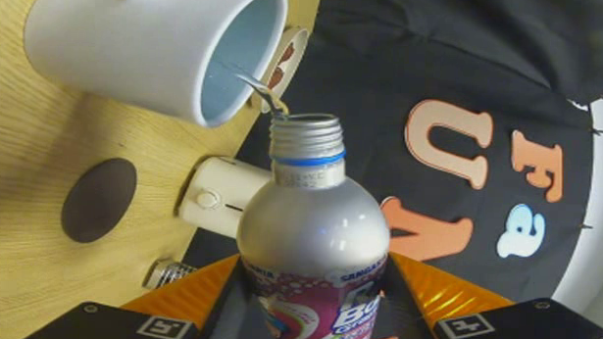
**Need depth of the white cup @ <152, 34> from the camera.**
87 mm.

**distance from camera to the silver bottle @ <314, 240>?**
110 mm.

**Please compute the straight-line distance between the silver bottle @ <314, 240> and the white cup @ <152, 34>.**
97 mm.

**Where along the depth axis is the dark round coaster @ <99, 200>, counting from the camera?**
250 mm.

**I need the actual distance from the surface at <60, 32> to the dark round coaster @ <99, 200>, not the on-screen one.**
210 mm.

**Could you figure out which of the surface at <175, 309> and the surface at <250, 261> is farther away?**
The surface at <250, 261>.

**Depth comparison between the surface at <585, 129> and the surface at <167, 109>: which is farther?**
The surface at <585, 129>.

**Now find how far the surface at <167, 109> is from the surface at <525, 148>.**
1025 mm.

